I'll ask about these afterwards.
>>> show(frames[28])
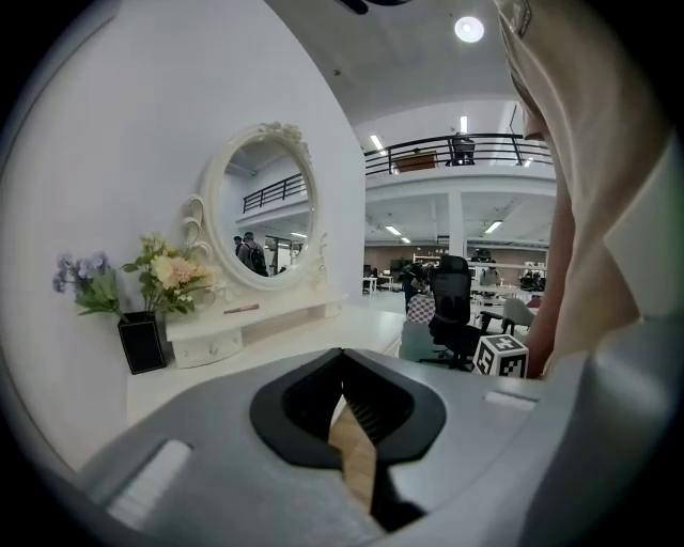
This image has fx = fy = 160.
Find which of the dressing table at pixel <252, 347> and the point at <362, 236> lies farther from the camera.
The point at <362, 236>
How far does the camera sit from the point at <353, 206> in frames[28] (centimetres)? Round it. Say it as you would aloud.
One hundred twenty centimetres
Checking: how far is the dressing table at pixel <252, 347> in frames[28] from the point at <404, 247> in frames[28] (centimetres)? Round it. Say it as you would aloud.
Seven hundred nine centimetres
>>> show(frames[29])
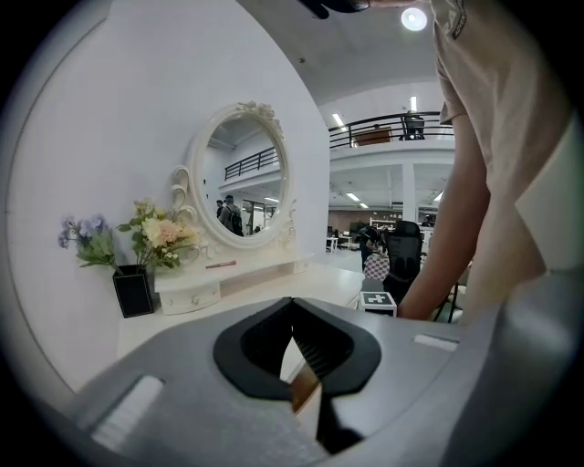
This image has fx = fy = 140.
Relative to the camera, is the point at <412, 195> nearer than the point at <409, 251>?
No
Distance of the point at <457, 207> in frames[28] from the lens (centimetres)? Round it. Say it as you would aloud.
Two hundred thirty centimetres
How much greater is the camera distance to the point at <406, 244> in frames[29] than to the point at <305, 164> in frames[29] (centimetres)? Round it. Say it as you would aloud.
Thirty-one centimetres
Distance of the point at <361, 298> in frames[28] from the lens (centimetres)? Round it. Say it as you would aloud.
One hundred forty-two centimetres
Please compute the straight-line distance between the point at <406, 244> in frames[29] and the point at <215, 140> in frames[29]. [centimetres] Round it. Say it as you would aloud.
One hundred eighty-three centimetres
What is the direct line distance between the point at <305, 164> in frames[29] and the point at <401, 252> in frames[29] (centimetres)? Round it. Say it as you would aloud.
One hundred thirty-six centimetres
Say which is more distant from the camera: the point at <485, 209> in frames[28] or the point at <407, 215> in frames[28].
The point at <407, 215> in frames[28]
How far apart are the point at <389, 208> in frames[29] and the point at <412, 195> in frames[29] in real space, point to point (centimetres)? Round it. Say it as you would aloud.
Four hundred sixteen centimetres
